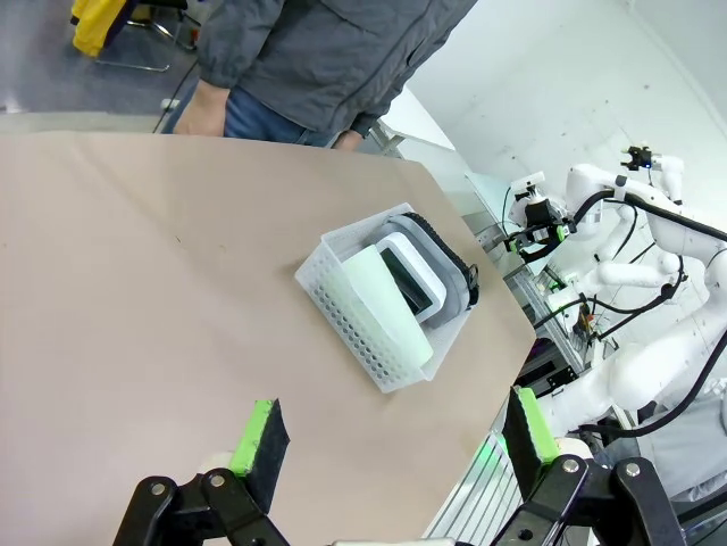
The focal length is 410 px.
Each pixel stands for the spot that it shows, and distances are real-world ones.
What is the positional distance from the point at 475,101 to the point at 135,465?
3865 mm

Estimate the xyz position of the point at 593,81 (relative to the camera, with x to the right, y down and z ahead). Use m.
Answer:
(1.982, -1.701, 2.874)

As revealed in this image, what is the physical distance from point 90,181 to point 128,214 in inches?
2.37

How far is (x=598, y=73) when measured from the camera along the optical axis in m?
2.838

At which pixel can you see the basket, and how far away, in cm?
(347, 320), 49.9 cm

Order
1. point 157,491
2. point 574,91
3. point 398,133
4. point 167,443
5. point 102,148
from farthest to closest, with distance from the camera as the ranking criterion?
point 574,91 > point 398,133 > point 102,148 > point 167,443 > point 157,491

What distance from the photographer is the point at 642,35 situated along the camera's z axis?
253.3 cm

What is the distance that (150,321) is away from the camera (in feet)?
1.133

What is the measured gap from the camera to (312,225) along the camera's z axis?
605 millimetres

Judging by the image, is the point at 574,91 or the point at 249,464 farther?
the point at 574,91

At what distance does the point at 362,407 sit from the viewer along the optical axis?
474mm

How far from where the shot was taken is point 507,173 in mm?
3408

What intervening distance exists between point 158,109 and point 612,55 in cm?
349.8

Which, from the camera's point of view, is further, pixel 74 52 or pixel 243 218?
pixel 74 52

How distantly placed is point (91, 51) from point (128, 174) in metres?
1.629

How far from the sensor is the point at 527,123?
3236 mm

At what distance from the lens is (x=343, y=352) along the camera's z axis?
506 mm

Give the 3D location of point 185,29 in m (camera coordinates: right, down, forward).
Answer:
(-1.132, -1.592, 2.116)
